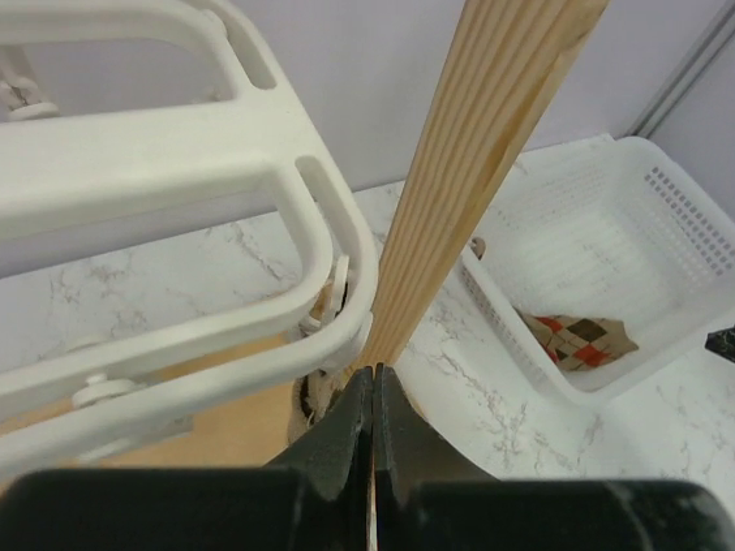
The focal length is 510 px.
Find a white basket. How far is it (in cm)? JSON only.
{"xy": [613, 235], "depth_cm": 73.1}
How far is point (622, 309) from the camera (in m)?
0.68
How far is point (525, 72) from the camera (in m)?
0.18
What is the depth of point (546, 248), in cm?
70.3
